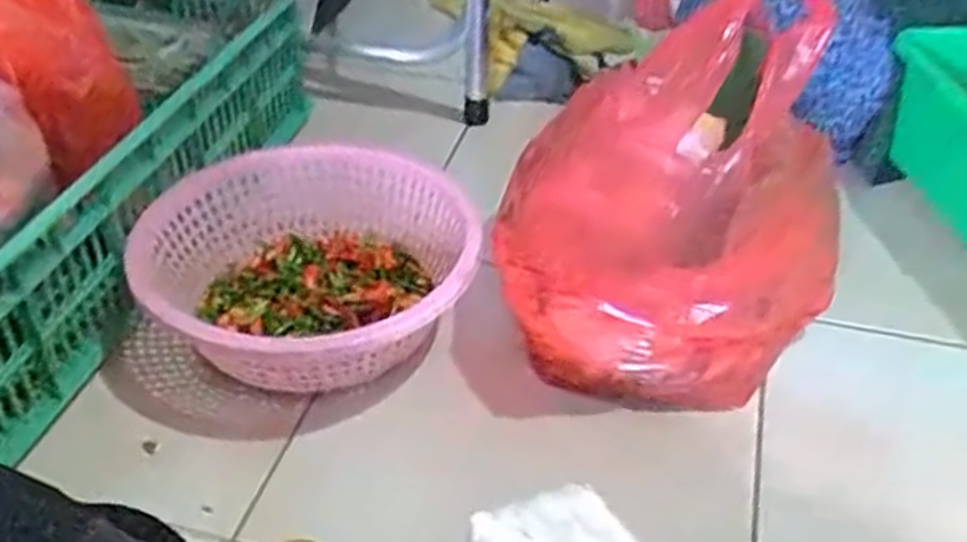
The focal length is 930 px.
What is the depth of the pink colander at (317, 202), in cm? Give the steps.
Opposite edges: (123, 267), (478, 267)
True size ≈ 26.1 cm
Size in pixels = 478 − 123 = 355 px
Distance from the camera = focal length × true size ÷ size in pixels = 930 × 26.1 ÷ 355 = 68.4 cm
